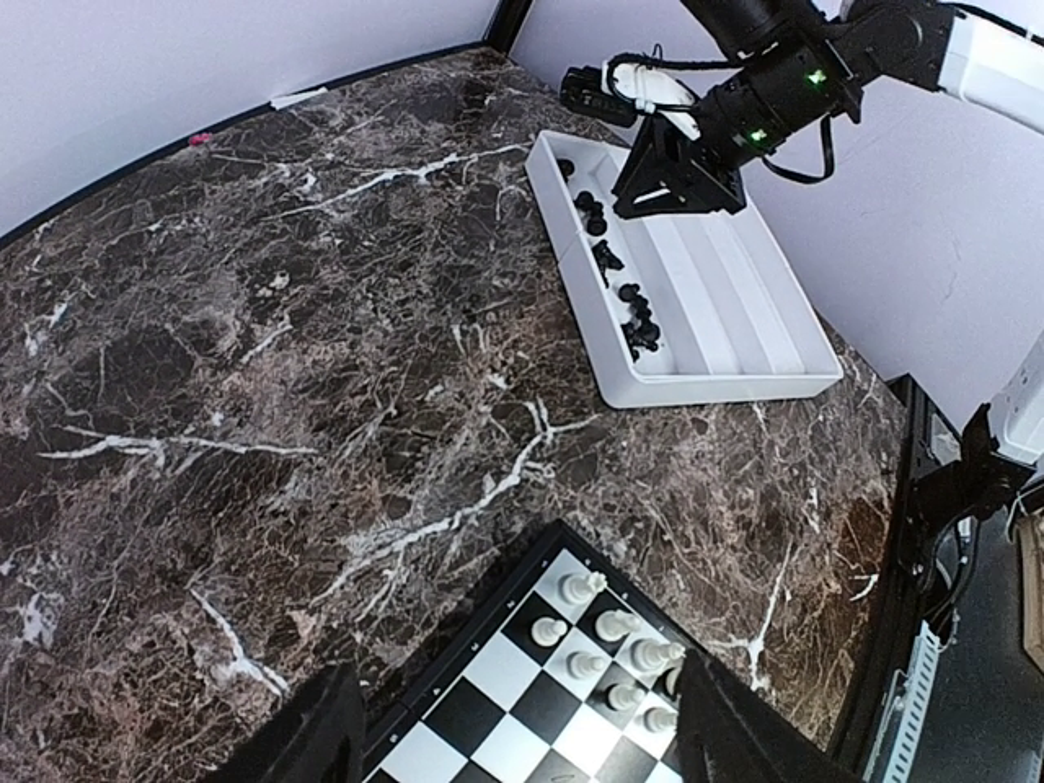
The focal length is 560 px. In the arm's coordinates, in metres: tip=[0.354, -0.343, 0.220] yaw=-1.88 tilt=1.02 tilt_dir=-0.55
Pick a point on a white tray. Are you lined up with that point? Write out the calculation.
White tray: at (741, 330)
Going straight down, the gripper lands at: (374, 698)
Error right in the image ≈ 0.287 m
Error up in the image ≈ 0.294 m
Image right, in the arm's axes = (cos(yaw), sin(yaw)) = (cos(-1.88), sin(-1.88)) = (-0.304, -0.953)
Image up, in the arm's axes = (-sin(yaw), cos(yaw)) = (0.953, -0.304)
Move = error right × image right + error up × image up = 0.287 × (-0.304, -0.953) + 0.294 × (0.953, -0.304) = (0.193, -0.363) m
Target = tip + move = (0.354, -0.343) + (0.193, -0.363) = (0.547, -0.706) m
Distance to move = √(0.193² + (-0.363)²) = 0.411 m
Lined up (within 0.02 m)? 0.411 ≥ 0.02, so no
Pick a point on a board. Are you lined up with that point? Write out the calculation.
Board: at (498, 713)
Going straight down, the gripper lands at: (374, 698)
Error right in the image ≈ 0.063 m
Error up in the image ≈ -0.006 m
Image right, in the arm's axes = (cos(yaw), sin(yaw)) = (cos(-1.88), sin(-1.88)) = (-0.304, -0.953)
Image up, in the arm's axes = (-sin(yaw), cos(yaw)) = (0.953, -0.304)
Move = error right × image right + error up × image up = 0.063 × (-0.304, -0.953) + (-0.006) × (0.953, -0.304) = (-0.025, -0.058) m
Target = tip + move = (0.354, -0.343) + (-0.025, -0.058) = (0.329, -0.401) m
Distance to move = √((-0.025)² + (-0.058)²) = 0.063 m
Lined up (within 0.02 m)? 0.063 ≥ 0.02, so no
